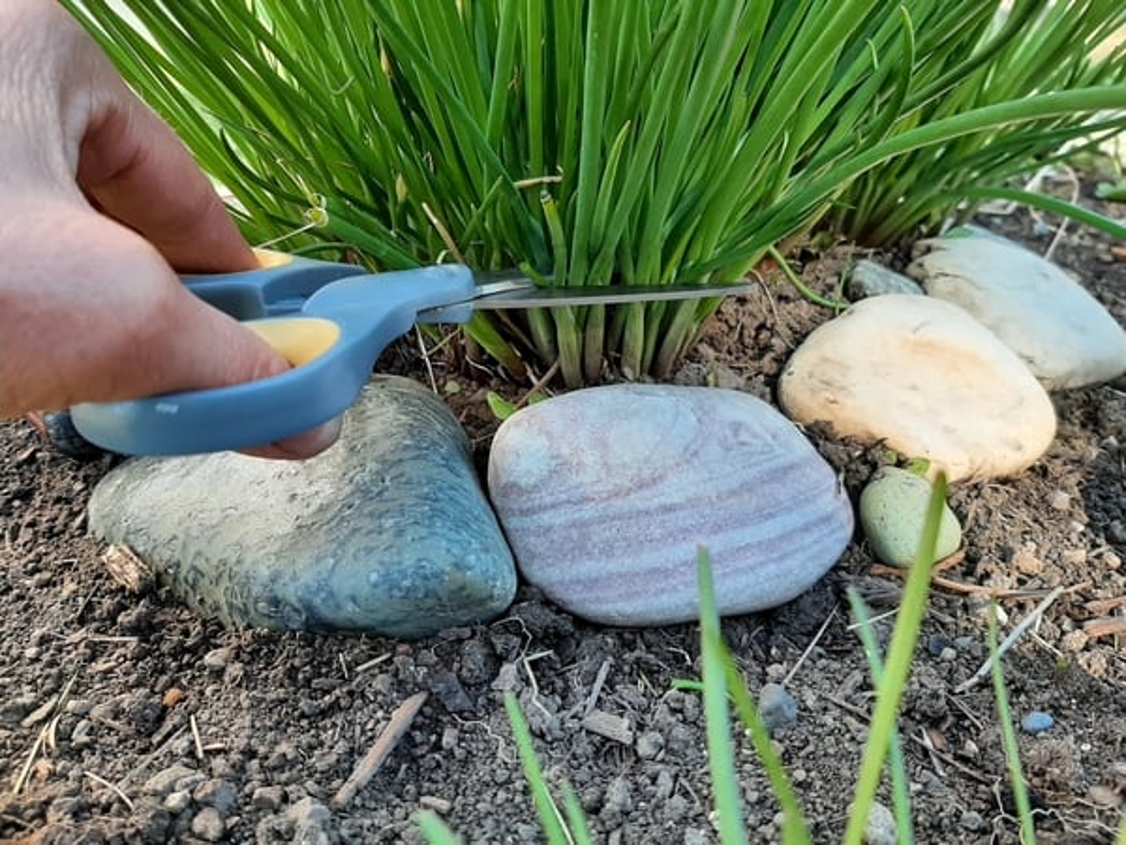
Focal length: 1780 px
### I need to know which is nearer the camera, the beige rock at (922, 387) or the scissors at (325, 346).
the scissors

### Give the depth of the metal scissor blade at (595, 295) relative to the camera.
50.1cm

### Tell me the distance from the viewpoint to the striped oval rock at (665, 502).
51.0cm

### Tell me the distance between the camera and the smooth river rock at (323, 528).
49.6cm

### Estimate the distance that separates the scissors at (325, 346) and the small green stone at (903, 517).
19.7cm

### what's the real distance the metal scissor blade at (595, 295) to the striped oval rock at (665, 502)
6.2cm

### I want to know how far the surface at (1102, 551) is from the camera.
55.1cm

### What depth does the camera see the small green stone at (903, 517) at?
53.2cm

